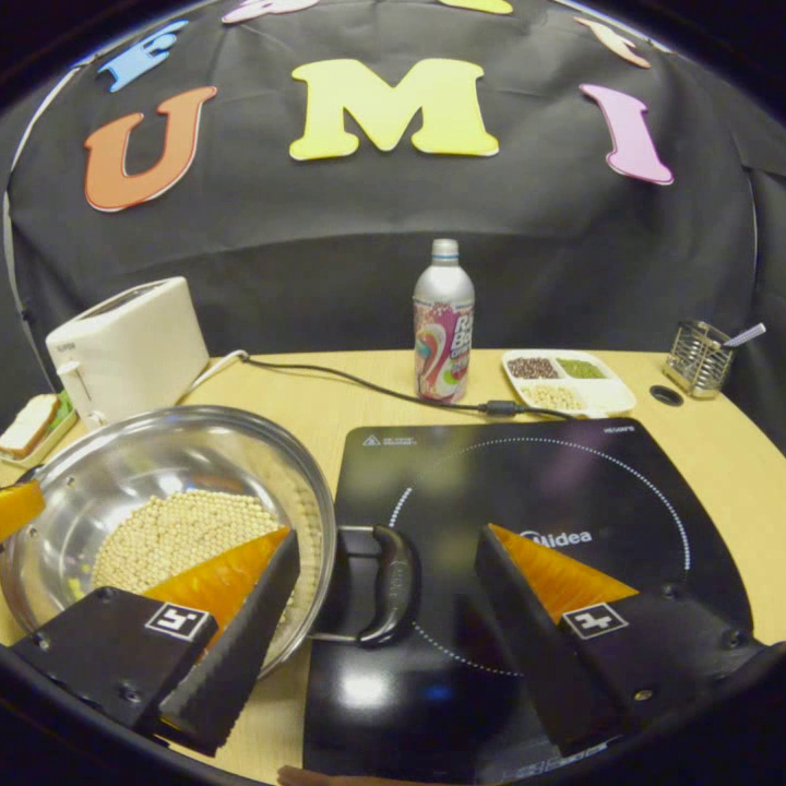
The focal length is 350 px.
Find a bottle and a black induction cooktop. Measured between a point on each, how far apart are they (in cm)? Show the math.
Bottle: pixel (443, 322), depth ≈ 35.1 cm
Black induction cooktop: pixel (557, 491), depth ≈ 21.6 cm
Gap across the image ≈ 17.2 cm
Depth gap = 35.1 - 21.6 = 13.5 cm
Total distance = sqrt(gap across the image^2 + depth gap^2) = sqrt(17.2^2 + 13.5^2) = 21.9 cm
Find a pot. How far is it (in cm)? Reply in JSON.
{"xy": [174, 460], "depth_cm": 26.0}
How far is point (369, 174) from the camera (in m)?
0.486
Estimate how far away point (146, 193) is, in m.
0.442
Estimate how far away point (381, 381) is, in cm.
45.9
